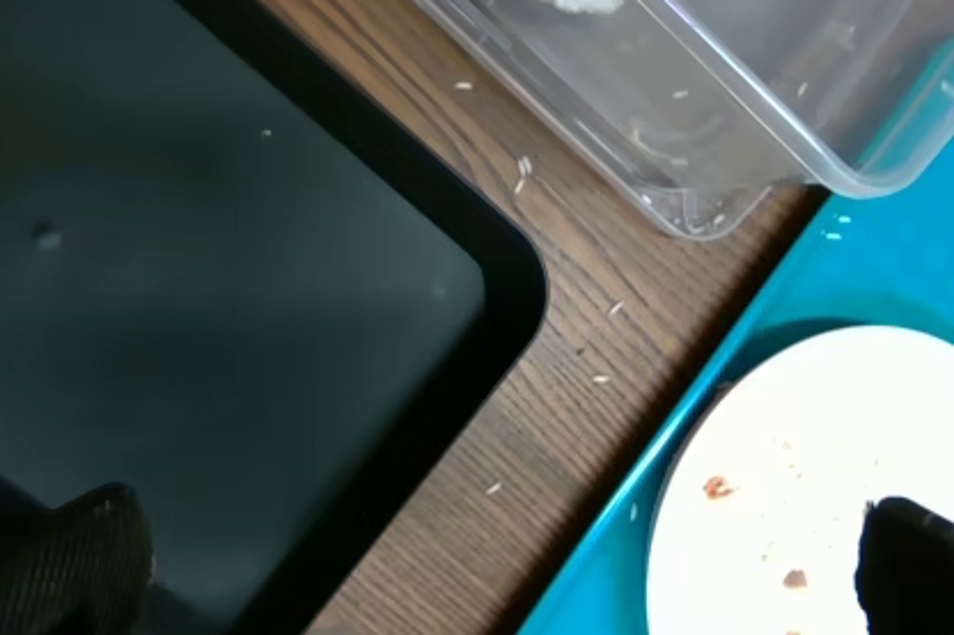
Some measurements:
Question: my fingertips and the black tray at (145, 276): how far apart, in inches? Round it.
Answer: I'd put it at 7in.

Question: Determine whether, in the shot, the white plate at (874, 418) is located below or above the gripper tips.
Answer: In the shot, the white plate at (874, 418) is above the gripper tips.

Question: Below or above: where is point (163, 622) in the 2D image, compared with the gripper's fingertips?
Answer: Point (163, 622) appears below the gripper's fingertips in the 2D image.

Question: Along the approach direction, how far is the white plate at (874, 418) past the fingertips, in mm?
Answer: The white plate at (874, 418) is 171mm ahead.

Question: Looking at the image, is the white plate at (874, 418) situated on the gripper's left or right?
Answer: The white plate at (874, 418)? right.

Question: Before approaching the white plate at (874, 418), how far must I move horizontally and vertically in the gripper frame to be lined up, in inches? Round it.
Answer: The gripper should go 6in to the right and 5in down.

